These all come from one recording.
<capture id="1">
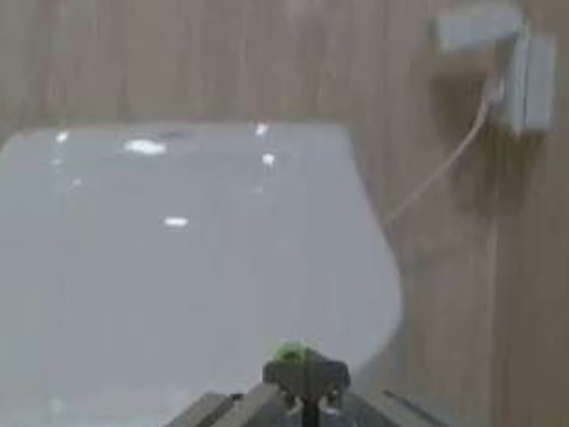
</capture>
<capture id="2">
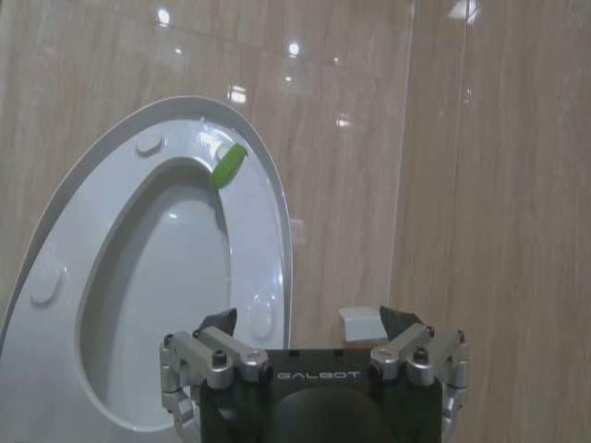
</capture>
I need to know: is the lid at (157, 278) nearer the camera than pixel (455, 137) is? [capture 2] yes
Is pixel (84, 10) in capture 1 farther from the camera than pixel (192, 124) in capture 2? yes
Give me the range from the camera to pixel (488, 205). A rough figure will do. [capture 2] about 47 centimetres
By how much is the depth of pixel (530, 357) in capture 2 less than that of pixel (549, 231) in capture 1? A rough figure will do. 42 centimetres
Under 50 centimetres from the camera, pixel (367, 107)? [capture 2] no
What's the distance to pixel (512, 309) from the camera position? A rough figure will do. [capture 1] about 88 centimetres
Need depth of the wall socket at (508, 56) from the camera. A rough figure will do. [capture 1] about 79 centimetres
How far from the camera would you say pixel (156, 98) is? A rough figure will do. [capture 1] about 88 centimetres
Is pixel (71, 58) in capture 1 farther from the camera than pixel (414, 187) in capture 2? yes
